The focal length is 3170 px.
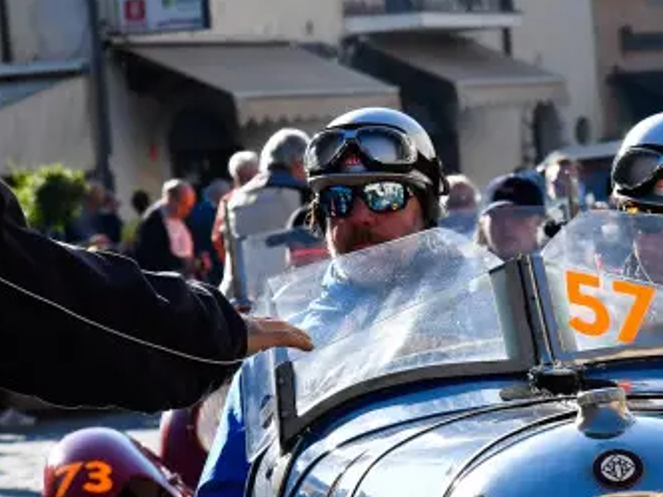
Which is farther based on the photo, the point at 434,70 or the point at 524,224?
the point at 434,70

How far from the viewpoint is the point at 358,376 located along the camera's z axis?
215 inches

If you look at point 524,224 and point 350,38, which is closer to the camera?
point 524,224

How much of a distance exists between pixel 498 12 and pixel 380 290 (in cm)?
3321

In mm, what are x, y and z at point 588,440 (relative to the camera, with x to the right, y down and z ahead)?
(372, 278, 4591)

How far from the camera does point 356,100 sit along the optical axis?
32.6 m

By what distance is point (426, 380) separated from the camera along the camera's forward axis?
5.32 meters

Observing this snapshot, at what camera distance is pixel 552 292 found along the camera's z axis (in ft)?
17.5

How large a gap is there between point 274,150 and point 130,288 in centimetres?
1093

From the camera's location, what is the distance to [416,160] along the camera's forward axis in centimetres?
682

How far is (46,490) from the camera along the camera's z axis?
296 inches

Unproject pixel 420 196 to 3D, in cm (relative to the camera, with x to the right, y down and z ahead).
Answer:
(19, -11, 686)

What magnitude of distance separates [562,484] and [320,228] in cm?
260

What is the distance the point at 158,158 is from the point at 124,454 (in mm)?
25029

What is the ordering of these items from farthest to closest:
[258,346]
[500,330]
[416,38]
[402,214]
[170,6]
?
1. [416,38]
2. [170,6]
3. [402,214]
4. [500,330]
5. [258,346]

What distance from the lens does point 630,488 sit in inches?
176

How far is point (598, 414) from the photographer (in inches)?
184

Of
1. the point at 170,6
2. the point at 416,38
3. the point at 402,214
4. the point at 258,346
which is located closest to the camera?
the point at 258,346

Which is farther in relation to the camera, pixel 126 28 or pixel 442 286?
pixel 126 28

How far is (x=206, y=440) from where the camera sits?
7.35 metres

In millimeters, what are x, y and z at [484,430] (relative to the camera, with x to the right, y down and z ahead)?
(236, 281, 4898)

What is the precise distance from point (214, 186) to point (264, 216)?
8.56 metres

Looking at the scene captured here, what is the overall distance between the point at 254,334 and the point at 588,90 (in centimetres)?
3727
